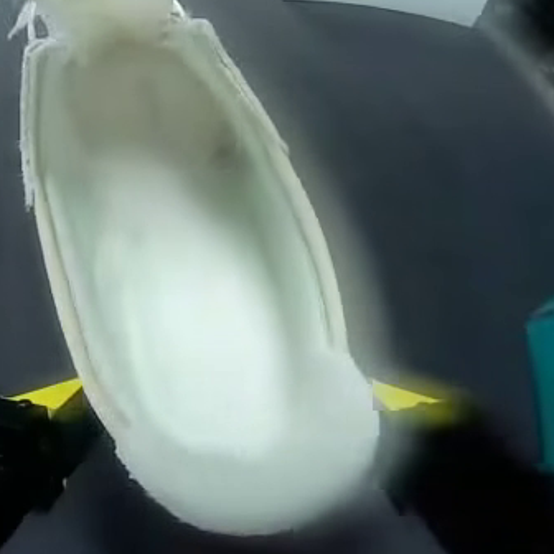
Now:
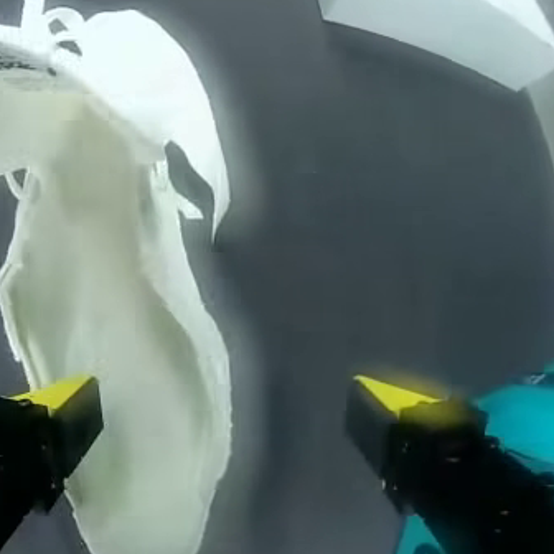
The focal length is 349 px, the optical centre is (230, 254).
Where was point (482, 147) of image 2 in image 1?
[459, 71]
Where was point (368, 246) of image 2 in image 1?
[392, 155]
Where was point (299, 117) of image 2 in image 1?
[286, 66]
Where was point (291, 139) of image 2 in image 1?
[284, 81]
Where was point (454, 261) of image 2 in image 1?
[477, 162]
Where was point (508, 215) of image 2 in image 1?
[507, 121]
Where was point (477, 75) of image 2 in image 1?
[430, 21]
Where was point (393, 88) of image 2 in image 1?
[361, 37]
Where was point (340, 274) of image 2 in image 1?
[376, 183]
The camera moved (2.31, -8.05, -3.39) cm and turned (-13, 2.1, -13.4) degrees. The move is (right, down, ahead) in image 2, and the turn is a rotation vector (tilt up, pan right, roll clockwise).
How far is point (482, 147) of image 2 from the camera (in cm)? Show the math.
Match in image 1: (459, 71)
Lens distortion: too large to triangulate
Estimated depth ≈ 26.6 cm
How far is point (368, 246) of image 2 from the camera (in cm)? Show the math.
Match in image 1: (392, 155)
Lens distortion: too large to triangulate
Estimated depth ≈ 23.0 cm
